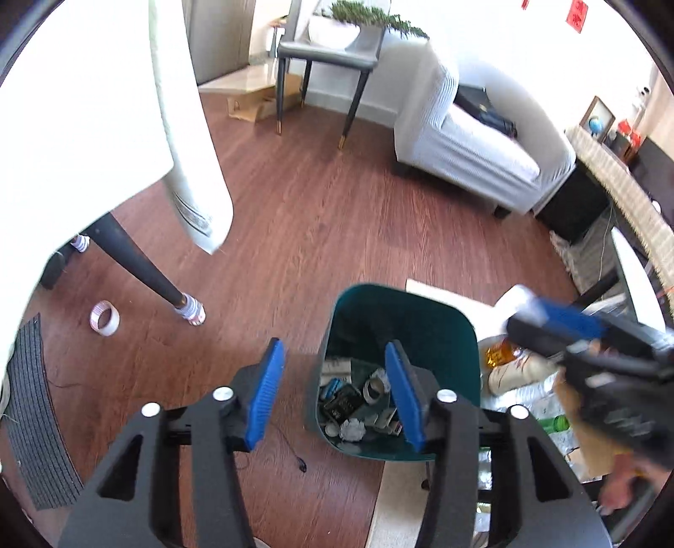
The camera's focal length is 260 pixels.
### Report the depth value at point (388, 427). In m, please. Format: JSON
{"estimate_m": 0.438}

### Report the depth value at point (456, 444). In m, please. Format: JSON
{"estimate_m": 0.054}

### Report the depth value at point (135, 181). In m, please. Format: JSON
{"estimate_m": 0.143}

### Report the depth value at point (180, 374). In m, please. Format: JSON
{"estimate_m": 0.461}

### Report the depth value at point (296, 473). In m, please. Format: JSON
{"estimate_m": 0.408}

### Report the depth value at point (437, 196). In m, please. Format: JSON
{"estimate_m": 1.007}

